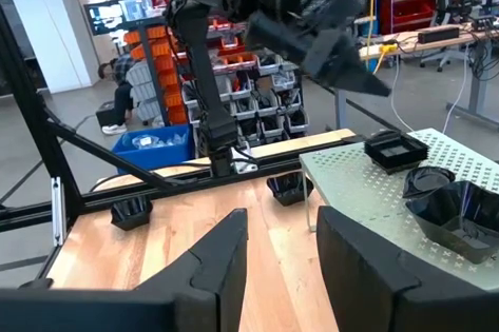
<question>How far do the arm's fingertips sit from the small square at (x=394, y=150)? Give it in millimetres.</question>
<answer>402 millimetres</answer>
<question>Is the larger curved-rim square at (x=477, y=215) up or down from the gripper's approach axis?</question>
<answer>down</answer>
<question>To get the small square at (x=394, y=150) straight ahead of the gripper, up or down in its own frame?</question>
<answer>down</answer>
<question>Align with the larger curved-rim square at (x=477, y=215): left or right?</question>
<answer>right</answer>
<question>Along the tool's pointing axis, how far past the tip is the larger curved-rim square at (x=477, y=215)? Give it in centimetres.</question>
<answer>21.0 centimetres</answer>
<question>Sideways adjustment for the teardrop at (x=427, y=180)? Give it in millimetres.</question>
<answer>204 millimetres to the right</answer>
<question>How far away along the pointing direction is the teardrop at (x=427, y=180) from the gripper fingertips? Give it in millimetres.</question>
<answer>271 millimetres</answer>
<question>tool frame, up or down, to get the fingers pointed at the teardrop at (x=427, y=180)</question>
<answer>down</answer>
